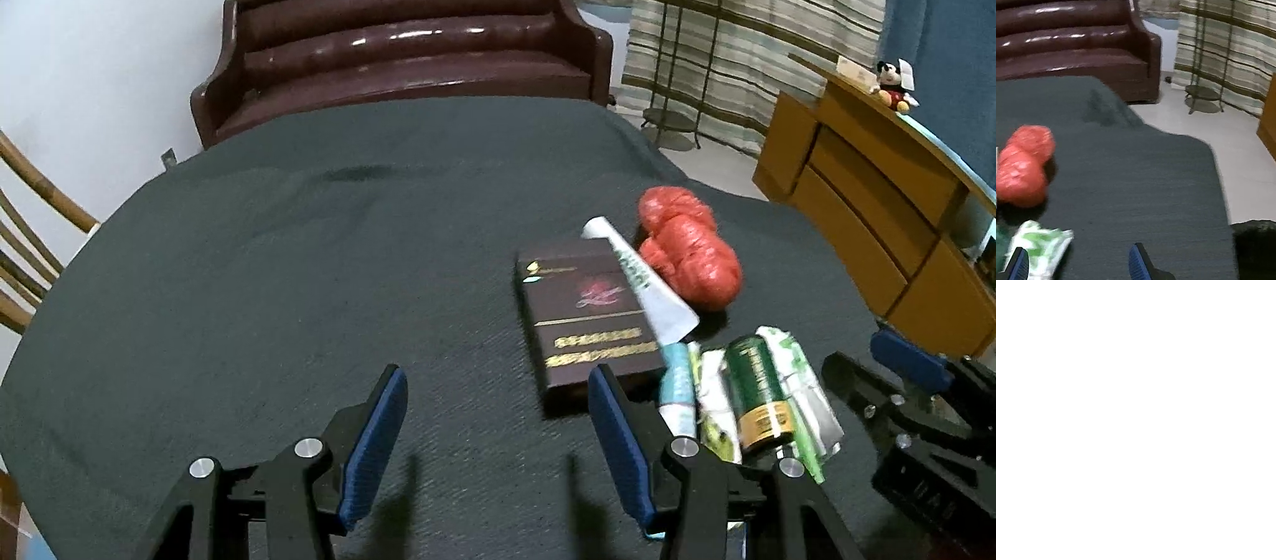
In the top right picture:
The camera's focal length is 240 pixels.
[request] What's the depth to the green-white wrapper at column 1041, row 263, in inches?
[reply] It's roughly 4.6 inches from the lens.
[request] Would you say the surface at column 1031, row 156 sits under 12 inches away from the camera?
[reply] Yes.
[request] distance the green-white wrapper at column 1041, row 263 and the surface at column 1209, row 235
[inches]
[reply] 4.9 inches or so.
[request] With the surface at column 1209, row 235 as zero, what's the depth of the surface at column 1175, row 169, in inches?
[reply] 2.6 inches, approximately.
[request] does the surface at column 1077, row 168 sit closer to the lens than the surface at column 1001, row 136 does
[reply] Yes.
